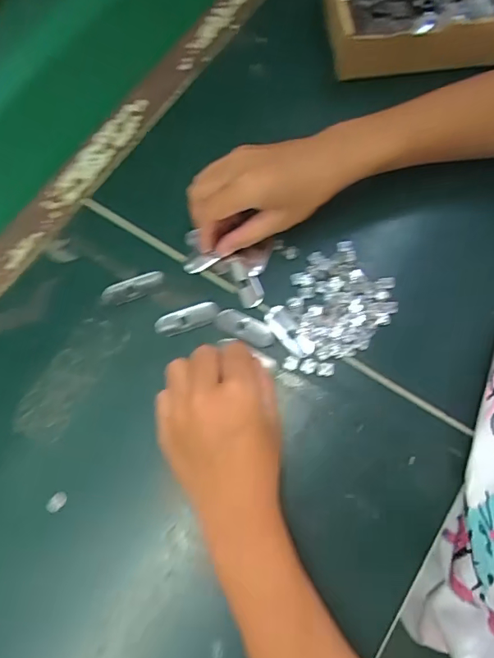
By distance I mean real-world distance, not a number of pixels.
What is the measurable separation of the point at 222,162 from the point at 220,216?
42 millimetres

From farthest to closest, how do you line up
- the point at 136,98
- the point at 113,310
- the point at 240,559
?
1. the point at 136,98
2. the point at 113,310
3. the point at 240,559

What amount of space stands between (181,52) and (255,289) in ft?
0.919

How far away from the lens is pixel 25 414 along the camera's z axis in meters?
0.385

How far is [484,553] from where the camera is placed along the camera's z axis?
318mm

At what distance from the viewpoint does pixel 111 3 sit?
104.5cm

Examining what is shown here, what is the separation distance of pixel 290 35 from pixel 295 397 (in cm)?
40.8

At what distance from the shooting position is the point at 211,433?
0.316m

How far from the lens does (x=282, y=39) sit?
1.765 ft

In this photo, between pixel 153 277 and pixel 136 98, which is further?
pixel 136 98

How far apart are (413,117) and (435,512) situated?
31.1 cm

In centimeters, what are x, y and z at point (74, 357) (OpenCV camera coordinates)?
(-14.2, 2.3, 40.6)

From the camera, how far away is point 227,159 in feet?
1.260

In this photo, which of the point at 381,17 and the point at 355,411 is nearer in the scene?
the point at 355,411

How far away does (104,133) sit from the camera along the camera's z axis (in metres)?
0.482

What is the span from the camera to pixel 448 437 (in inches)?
14.67

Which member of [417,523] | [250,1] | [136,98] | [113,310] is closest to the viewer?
[417,523]

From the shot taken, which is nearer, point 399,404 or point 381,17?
point 399,404

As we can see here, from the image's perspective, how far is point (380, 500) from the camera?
366mm

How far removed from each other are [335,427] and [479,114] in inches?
11.00

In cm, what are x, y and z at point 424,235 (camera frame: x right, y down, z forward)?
(15.5, -8.1, 42.8)

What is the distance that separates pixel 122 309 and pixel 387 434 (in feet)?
0.778

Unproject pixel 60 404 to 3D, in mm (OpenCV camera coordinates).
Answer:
(-148, 60, 390)
